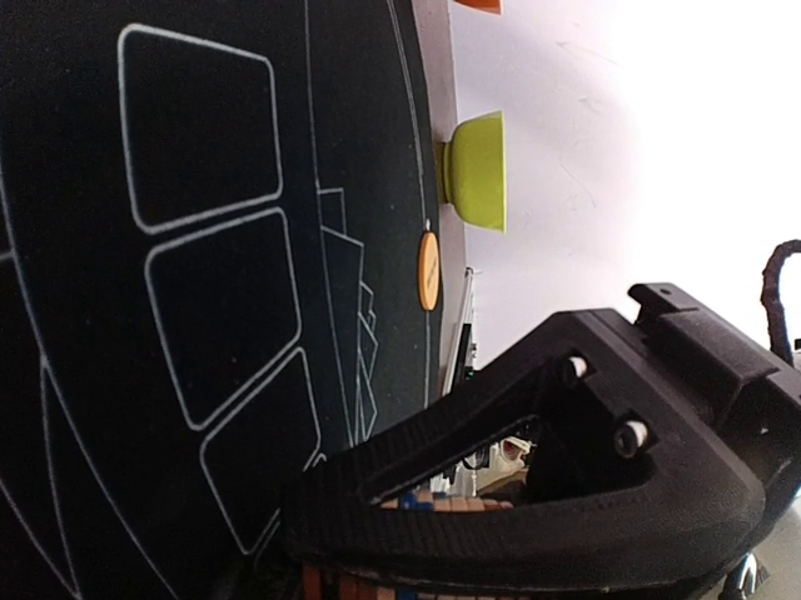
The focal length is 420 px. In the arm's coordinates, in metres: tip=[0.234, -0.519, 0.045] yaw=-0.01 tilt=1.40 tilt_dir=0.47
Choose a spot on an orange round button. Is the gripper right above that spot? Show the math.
Orange round button: at (429, 246)
Spot straight below the gripper: (294, 510)
Gap right in the picture ≈ 0.158 m
Gap up in the picture ≈ 0.099 m
Picture right, in the arm's axes = (cos(yaw), sin(yaw)) = (cos(-0.01), sin(-0.01)) = (1.000, -0.010)
Picture up, in the arm's axes = (-sin(yaw), cos(yaw)) = (0.010, 1.000)
Move = gap right × picture right + gap up × picture up = 0.158 × (1.000, -0.010) + 0.099 × (0.010, 1.000) = (0.159, 0.097) m
New position = tip + move = (0.234, -0.519) + (0.159, 0.097) = (0.393, -0.422) m
Length of the move = √(0.159² + 0.097²) = 0.186 m
Lined up (within 0.02 m)? 0.186 ≥ 0.02, so no
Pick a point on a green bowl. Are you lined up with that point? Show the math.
Green bowl: at (473, 165)
Spot straight below the gripper: (294, 510)
Gap right in the picture ≈ 0.225 m
Gap up in the picture ≈ 0.178 m
Picture right, in the arm's axes = (cos(yaw), sin(yaw)) = (cos(-0.01), sin(-0.01)) = (1.000, -0.010)
Picture up, in the arm's axes = (-sin(yaw), cos(yaw)) = (0.010, 1.000)
Move = gap right × picture right + gap up × picture up = 0.225 × (1.000, -0.010) + 0.178 × (0.010, 1.000) = (0.227, 0.176) m
New position = tip + move = (0.234, -0.519) + (0.227, 0.176) = (0.461, -0.343) m
Length of the move = √(0.227² + 0.176²) = 0.287 m
Lined up (within 0.02 m)? 0.287 ≥ 0.02, so no
